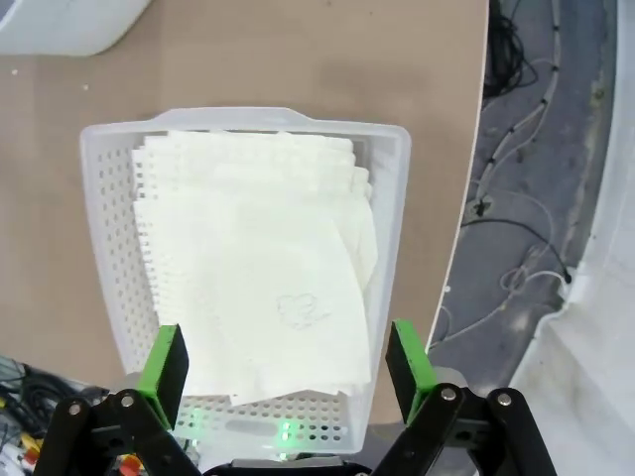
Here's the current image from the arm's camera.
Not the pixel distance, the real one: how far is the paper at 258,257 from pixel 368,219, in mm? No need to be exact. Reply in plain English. 93 mm
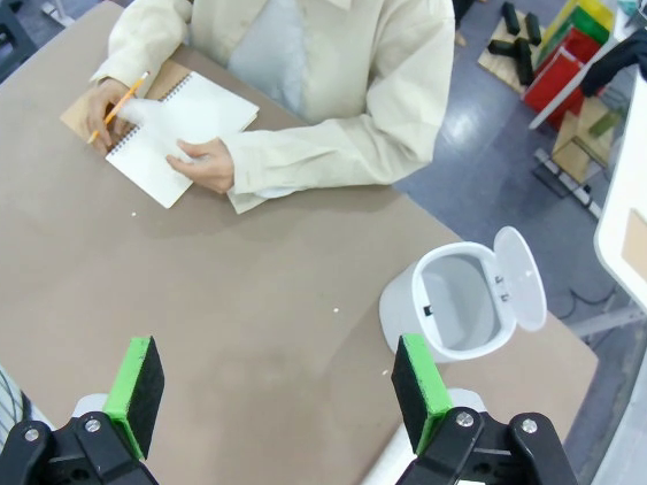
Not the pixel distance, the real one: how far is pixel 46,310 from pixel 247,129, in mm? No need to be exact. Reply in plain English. 410 mm
